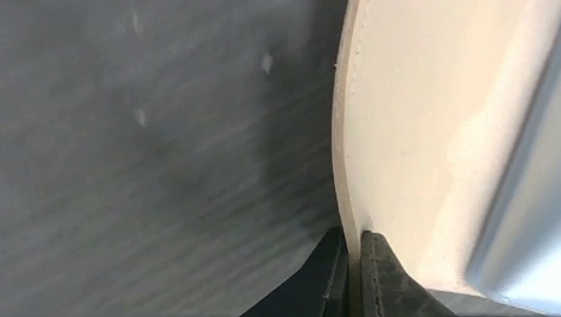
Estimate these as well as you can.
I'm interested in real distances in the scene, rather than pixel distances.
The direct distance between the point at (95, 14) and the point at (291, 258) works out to 3.3 inches.
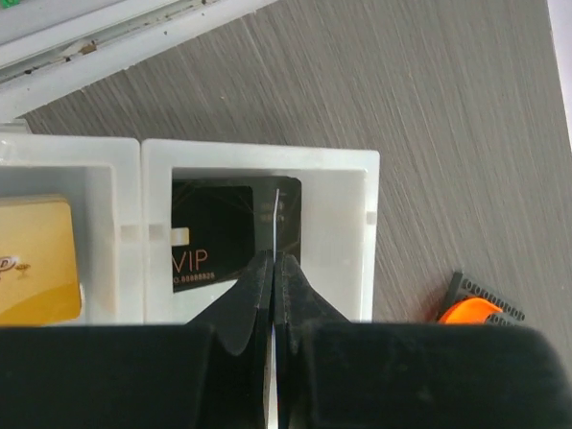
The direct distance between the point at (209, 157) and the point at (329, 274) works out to 4.2 inches.
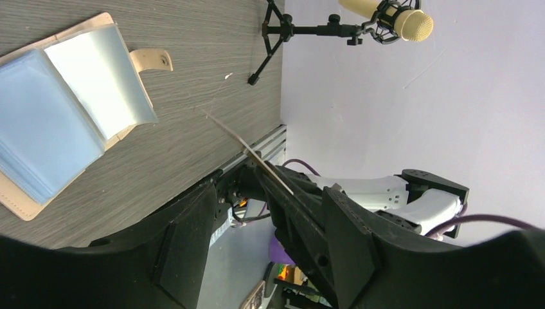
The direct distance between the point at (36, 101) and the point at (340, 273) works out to 9.4 inches.
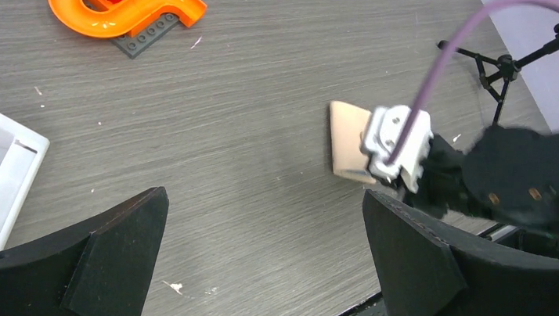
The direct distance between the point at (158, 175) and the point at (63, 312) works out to 11.8 inches.
